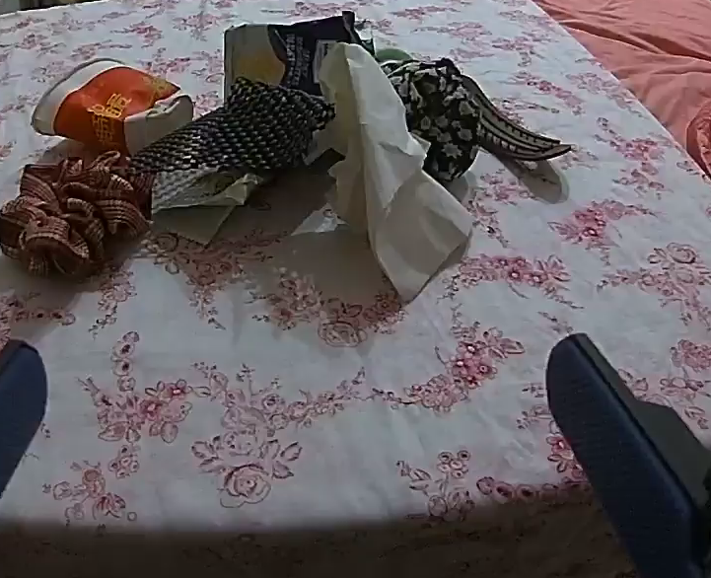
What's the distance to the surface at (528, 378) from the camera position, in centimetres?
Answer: 24.9 centimetres
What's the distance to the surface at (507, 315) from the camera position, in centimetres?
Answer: 27.4 centimetres
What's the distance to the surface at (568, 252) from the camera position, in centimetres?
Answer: 30.4 centimetres
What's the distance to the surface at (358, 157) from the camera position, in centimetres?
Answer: 26.9 centimetres
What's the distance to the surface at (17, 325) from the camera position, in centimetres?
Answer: 25.5 centimetres
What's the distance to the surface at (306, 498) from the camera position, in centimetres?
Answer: 21.0 centimetres
